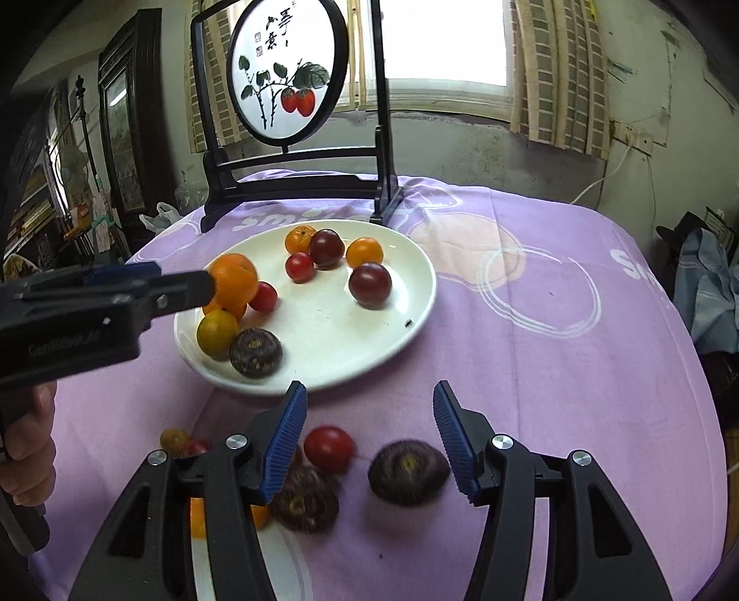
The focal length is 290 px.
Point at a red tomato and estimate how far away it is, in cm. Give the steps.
Position in the image: (265, 301)
Edge pixels: (259, 311), (271, 285)
Apparent span = sqrt((271 - 259)^2 + (311 - 285)^2) = 29 px
Actual span ≈ 2.6 cm
Distance from the camera = focal length * actual span / apparent span = 290 * 2.6 / 29 = 26.0 cm
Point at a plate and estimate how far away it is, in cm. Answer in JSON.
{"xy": [332, 339], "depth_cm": 23.8}
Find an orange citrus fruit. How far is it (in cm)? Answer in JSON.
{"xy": [219, 326], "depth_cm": 20.4}
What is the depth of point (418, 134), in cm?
84.2
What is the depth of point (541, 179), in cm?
79.1
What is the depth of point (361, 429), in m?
0.18
